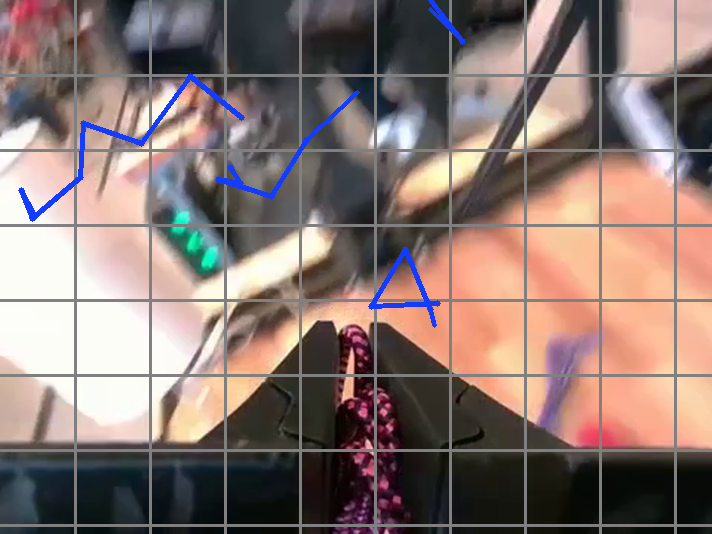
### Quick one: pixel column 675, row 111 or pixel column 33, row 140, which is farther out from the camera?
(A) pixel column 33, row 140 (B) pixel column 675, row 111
(B)

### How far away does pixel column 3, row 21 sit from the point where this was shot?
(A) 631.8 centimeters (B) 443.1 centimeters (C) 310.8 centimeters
(B)

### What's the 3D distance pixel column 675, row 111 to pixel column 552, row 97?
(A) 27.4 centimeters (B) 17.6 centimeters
(B)

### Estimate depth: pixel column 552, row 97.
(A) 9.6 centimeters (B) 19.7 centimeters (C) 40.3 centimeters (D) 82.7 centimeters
(D)

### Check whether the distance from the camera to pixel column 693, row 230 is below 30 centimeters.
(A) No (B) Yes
(A)

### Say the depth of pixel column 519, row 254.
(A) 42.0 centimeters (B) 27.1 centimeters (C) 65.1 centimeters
(C)

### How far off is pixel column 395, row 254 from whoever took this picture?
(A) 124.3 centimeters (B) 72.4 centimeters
(B)

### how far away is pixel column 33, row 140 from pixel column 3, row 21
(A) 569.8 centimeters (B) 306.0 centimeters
(A)

